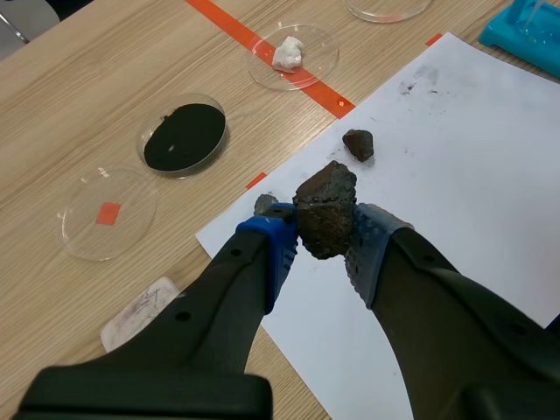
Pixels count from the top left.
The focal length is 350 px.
**Question:** Range to the white paper? Report lengths in millimetres.
**Answer:** 268

**Question:** Could you tell me whether the small rock at pixel (x=358, y=144) would fit into a gap 50 millimetres wide? (yes/no)
**Answer:** Yes.

**Question:** please estimate depth for the dark brown rock at pixel (x=325, y=209)
Report lengths in millimetres.
**Answer:** 137

**Question:** So how far away from us is the small rock at pixel (x=358, y=144) in this picture? Report lengths in millimetres.
**Answer:** 271

**Question:** Give the 3D distance separating the white paper at pixel (x=455, y=157) and the dark brown rock at pixel (x=325, y=209). Report lengths in millimetres.
**Answer:** 181

